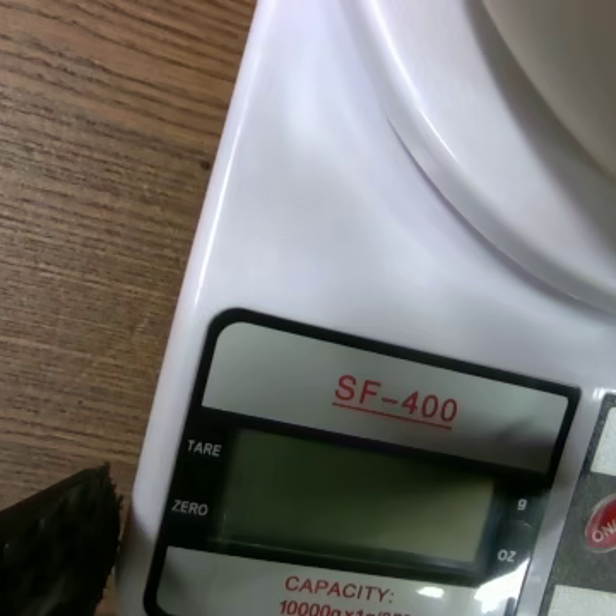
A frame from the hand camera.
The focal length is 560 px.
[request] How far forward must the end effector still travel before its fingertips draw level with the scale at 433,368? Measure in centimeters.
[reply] About 1.3cm.
